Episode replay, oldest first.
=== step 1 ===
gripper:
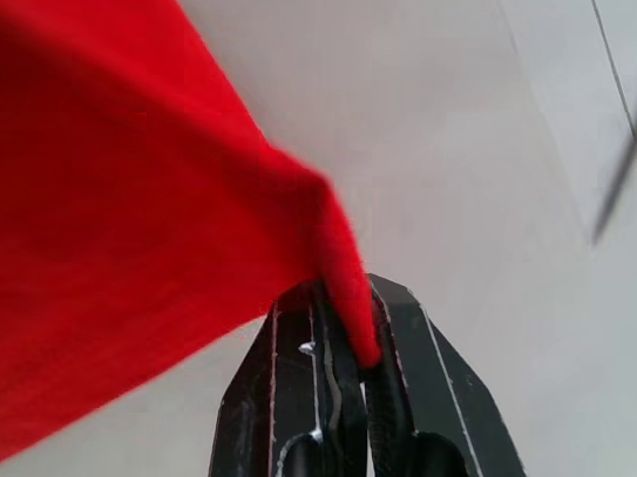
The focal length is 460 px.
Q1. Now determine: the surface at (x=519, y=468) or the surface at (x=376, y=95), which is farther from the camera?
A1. the surface at (x=376, y=95)

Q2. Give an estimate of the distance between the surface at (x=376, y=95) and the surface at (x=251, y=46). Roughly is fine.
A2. 4 cm

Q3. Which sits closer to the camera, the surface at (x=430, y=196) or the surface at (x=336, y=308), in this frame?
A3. the surface at (x=336, y=308)

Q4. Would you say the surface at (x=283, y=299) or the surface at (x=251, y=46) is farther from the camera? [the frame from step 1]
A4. the surface at (x=251, y=46)

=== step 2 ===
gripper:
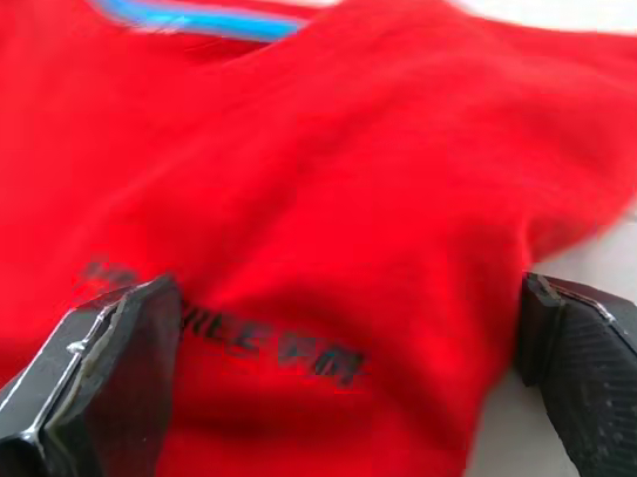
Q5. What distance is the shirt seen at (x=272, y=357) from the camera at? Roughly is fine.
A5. 9 cm

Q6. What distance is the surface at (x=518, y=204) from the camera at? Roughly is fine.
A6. 9 cm

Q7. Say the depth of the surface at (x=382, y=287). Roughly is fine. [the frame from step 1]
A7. 8 cm

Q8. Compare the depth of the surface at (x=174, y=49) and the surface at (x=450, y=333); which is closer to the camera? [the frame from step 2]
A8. the surface at (x=450, y=333)

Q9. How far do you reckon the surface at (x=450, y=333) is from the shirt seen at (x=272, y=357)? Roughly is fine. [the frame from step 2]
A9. 3 cm

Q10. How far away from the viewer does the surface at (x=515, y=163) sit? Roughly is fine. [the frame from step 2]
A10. 9 cm

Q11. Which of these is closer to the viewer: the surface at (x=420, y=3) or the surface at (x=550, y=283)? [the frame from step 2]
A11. the surface at (x=550, y=283)

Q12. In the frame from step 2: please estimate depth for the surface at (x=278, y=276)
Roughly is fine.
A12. 9 cm

